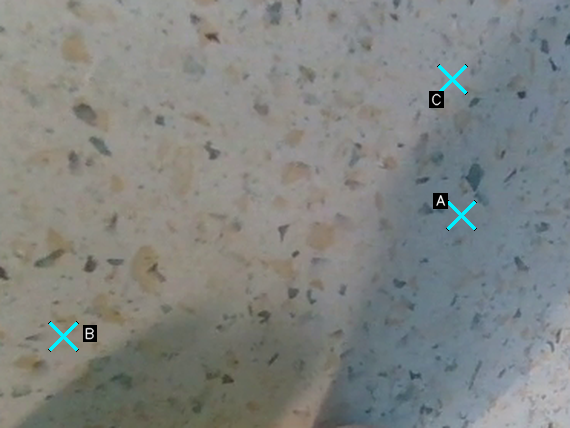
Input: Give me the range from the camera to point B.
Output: 7.4 cm.
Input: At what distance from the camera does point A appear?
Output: 9.4 cm.
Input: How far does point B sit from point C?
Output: 6.3 cm.
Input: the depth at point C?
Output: 8.6 cm.
